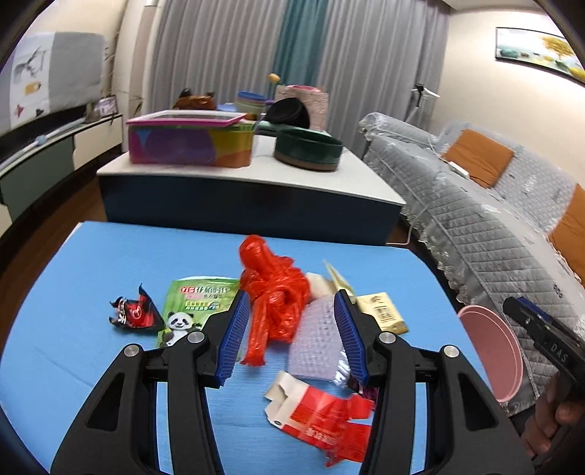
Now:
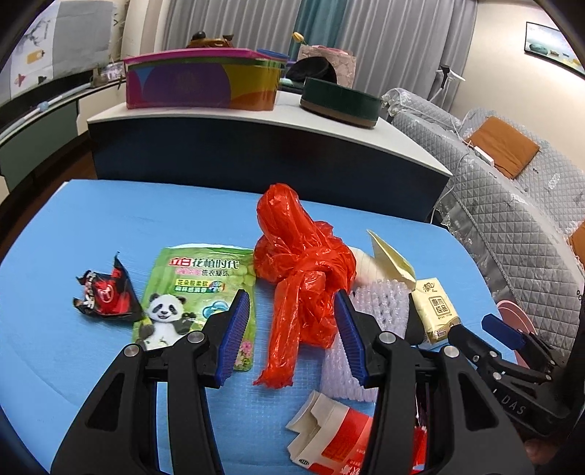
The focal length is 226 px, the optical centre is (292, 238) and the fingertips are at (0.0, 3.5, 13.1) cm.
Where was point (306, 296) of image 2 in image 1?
[271, 307]
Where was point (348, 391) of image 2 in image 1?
[308, 371]
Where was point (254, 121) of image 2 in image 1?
[234, 179]
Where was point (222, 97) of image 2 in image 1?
[209, 157]
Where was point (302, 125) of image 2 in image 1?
[272, 180]
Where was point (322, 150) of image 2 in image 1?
[290, 197]
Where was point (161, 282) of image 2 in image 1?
[175, 304]
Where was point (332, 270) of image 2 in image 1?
[288, 290]
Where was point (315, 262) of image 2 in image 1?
[277, 286]
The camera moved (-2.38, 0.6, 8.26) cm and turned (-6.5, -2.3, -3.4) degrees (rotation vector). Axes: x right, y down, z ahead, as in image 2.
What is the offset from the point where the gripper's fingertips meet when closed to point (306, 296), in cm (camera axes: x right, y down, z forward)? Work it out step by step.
Same point in image 1: (271, 307)
Lens distortion: small
Corrected for the turn = (271, 307) rotated by (6.5, 2.3, 3.4) degrees = (277, 279)
Disparity in x = 277 - 306 = -29 px
Pixels from centre = 277 - 292 = -15 px
Depth = (focal length · move right - pixels from centre · move ahead) / disparity = (226 · (-2.38) - (-15) · 8.26) / (-29) = (-537.88 - (-123.9)) / (-29) = -413.98 / (-29) = 14.3 cm
Right of the camera = (x - centre x) · depth / focal length = (306 - 292) · 14.3 / 226 = 0.9 cm
Down from the camera = (y - centre y) · depth / focal length = (296 - 238) · 14.3 / 226 = 3.7 cm
Offset = (right, down, depth) - fingertips = (0.9, 3.7, 14.3) - (0.0, 3.5, 13.1) = (0.9, 0.2, 1.2) cm
Between the fingers? maybe
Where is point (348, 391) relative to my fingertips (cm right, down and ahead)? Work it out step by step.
Same point in image 1: (308, 371)
Lens distortion: too large to triangulate
Estimated depth ≈ 11.5 cm
Right of the camera ≈ 3.5 cm
Down from the camera ≈ 9.7 cm
Offset = (right, down, depth) - fingertips = (3.5, 9.7, 11.5) - (0.0, 3.5, 13.1) = (3.5, 6.2, -1.6) cm
Between the fingers? no
